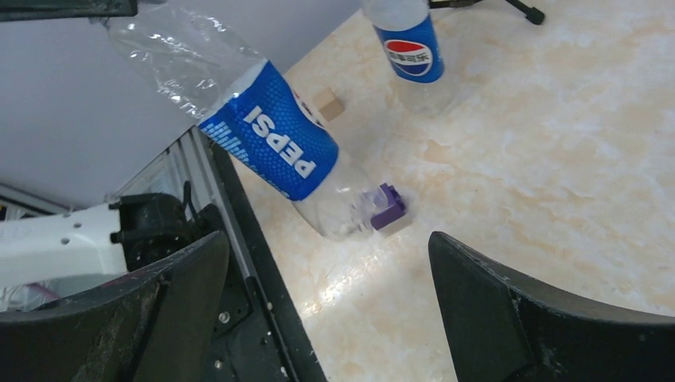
How much more forward travel do the fingers need to be level with the bottle at (221, 83)? Use a full sentence.
=> The forward offset of the bottle at (221, 83) from the gripper's fingertips along the tool axis is 0.094 m.
is it lined up with the bottle at (221, 83) within 0.05 m or not
=> no
